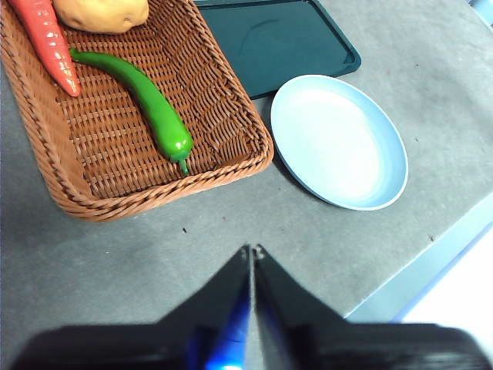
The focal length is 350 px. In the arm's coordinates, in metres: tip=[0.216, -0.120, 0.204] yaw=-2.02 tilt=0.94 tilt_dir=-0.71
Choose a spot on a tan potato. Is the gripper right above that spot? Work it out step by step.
Tan potato: pixel (104, 11)
Spot straight below the gripper: (173, 333)
Gap right in the picture ≈ -0.112 m
Gap up in the picture ≈ 0.287 m
Picture right, in the arm's axes = (cos(yaw), sin(yaw)) = (cos(-2.02), sin(-2.02)) = (-0.434, -0.901)
Picture up, in the arm's axes = (-sin(yaw), cos(yaw)) = (0.901, -0.434)
Move = gap right · picture right + gap up · picture up = -0.112 · (-0.434, -0.901) + 0.287 · (0.901, -0.434) = (0.307, -0.024) m
Goal = tip + move = (0.216, -0.120) + (0.307, -0.024) = (0.523, -0.144) m
Length of the move = √(0.307² + (-0.024)²) = 0.308 m
Lined up (within 0.02 m)? 0.308 ≥ 0.02, so no
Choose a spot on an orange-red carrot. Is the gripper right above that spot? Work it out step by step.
Orange-red carrot: pixel (48, 39)
Spot straight below the gripper: (173, 333)
Gap right in the picture ≈ -0.150 m
Gap up in the picture ≈ 0.237 m
Picture right, in the arm's axes = (cos(yaw), sin(yaw)) = (cos(-2.02), sin(-2.02)) = (-0.434, -0.901)
Picture up, in the arm's axes = (-sin(yaw), cos(yaw)) = (0.901, -0.434)
Move = gap right · picture right + gap up · picture up = -0.150 · (-0.434, -0.901) + 0.237 · (0.901, -0.434) = (0.279, 0.032) m
Goal = tip + move = (0.216, -0.120) + (0.279, 0.032) = (0.495, -0.088) m
Length of the move = √(0.279² + 0.032²) = 0.281 m
Lined up (within 0.02 m)? 0.281 ≥ 0.02, so no
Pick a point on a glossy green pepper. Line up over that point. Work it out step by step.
Glossy green pepper: pixel (146, 100)
Spot straight below the gripper: (173, 333)
Gap right in the picture ≈ -0.056 m
Gap up in the picture ≈ 0.197 m
Picture right, in the arm's axes = (cos(yaw), sin(yaw)) = (cos(-2.02), sin(-2.02)) = (-0.434, -0.901)
Picture up, in the arm's axes = (-sin(yaw), cos(yaw)) = (0.901, -0.434)
Move = gap right · picture right + gap up · picture up = -0.056 · (-0.434, -0.901) + 0.197 · (0.901, -0.434) = (0.202, -0.035) m
Goal = tip + move = (0.216, -0.120) + (0.202, -0.035) = (0.418, -0.155) m
Length of the move = √(0.202² + (-0.035)²) = 0.205 m
Lined up to begin with (within 0.02 m)? 0.205 ≥ 0.02, so no
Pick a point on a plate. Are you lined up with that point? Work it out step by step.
Plate: pixel (385, 193)
Spot straight below the gripper: (173, 333)
Gap right in the picture ≈ 0.241 m
Gap up in the picture ≈ 0.171 m
Picture right, in the arm's axes = (cos(yaw), sin(yaw)) = (cos(-2.02), sin(-2.02)) = (-0.434, -0.901)
Picture up, in the arm's axes = (-sin(yaw), cos(yaw)) = (0.901, -0.434)
Move = gap right · picture right + gap up · picture up = 0.241 · (-0.434, -0.901) + 0.171 · (0.901, -0.434) = (0.049, -0.291) m
Goal = tip + move = (0.216, -0.120) + (0.049, -0.291) = (0.265, -0.411) m
Length of the move = √(0.049² + (-0.291)²) = 0.295 m
Lined up (within 0.02 m)? 0.295 ≥ 0.02, so no
